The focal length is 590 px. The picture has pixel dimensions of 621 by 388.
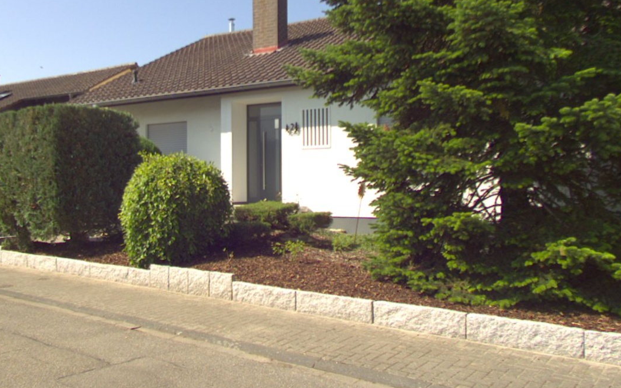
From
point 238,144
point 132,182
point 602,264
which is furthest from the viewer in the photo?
point 238,144

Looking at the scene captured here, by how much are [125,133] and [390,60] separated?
250 inches

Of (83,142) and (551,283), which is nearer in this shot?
(551,283)

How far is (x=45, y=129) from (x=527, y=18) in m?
7.90

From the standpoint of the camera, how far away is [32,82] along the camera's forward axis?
2846 centimetres

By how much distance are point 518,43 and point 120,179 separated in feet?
25.0

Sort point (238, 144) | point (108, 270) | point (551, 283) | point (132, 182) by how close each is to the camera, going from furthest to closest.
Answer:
point (238, 144)
point (132, 182)
point (108, 270)
point (551, 283)

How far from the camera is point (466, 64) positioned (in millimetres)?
6456

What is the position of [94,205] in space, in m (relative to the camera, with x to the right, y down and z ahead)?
(-4.03, 0.21, 10.51)

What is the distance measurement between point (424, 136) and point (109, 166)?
661cm

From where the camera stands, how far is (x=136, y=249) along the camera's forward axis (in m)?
9.22

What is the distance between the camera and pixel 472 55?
20.5ft

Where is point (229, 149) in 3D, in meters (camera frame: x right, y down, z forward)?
(-1.95, -1.04, 13.97)

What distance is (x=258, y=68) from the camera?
14.3 meters

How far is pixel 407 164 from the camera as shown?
7.01 metres

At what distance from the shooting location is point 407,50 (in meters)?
7.11

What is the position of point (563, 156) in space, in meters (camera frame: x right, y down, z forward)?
(2.37, -0.36, 6.08)

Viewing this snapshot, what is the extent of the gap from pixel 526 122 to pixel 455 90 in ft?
2.41

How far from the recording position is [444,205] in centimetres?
697

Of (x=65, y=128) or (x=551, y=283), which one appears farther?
(x=65, y=128)

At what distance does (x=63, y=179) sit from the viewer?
10072mm

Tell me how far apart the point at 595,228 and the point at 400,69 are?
2.72m

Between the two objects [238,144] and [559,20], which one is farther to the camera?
[238,144]
